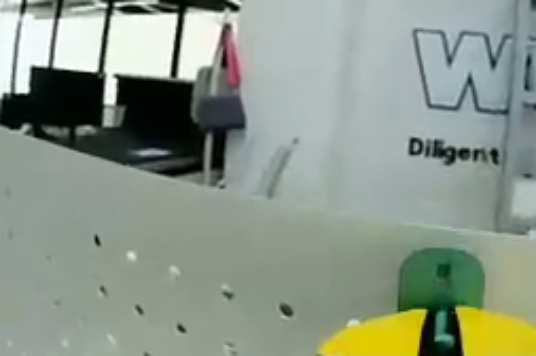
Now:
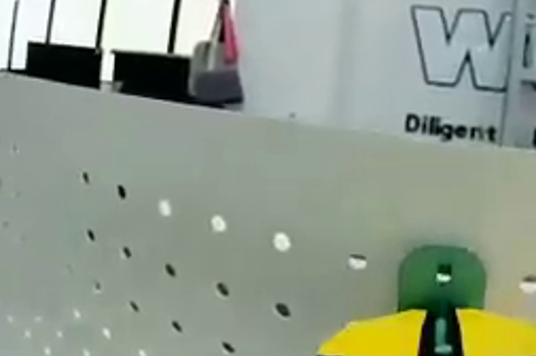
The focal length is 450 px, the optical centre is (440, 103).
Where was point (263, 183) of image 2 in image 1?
[268, 258]
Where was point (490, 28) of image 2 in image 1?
[491, 51]
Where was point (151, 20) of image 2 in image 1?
[153, 43]
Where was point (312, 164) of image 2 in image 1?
[313, 243]
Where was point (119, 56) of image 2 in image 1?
[122, 80]
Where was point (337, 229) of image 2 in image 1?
[339, 302]
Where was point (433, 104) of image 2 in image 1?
[435, 128]
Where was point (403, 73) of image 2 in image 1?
[405, 96]
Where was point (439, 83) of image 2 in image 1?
[441, 106]
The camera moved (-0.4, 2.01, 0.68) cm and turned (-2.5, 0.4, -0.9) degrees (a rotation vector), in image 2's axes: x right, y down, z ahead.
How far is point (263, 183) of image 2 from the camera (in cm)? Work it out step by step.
Same point in image 1: (268, 258)
Lens distortion: too large to triangulate
Depth ≈ 13.2 cm
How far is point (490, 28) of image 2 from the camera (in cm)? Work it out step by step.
Same point in image 1: (491, 51)
Lens distortion: small
Corrected for the turn = (491, 51) rotated by (2.5, -0.4, 0.9) degrees = (489, 32)
Shift in y = 32 - 28 = 4 px, too small to triangulate
Depth ≈ 252.9 cm
